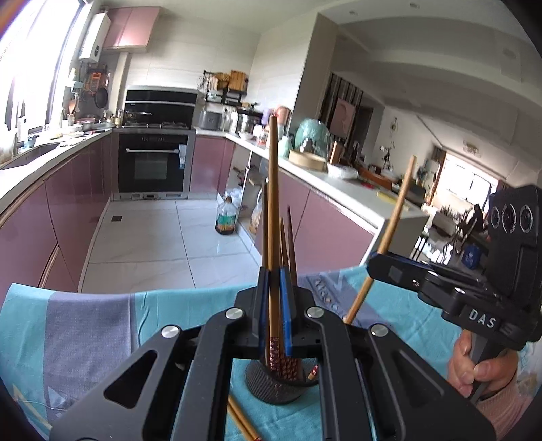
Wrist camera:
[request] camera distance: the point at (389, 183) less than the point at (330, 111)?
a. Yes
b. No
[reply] a. Yes
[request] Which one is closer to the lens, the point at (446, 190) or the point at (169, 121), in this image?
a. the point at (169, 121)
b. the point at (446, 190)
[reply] a. the point at (169, 121)
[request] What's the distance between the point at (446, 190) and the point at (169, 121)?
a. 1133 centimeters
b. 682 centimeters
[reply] b. 682 centimeters
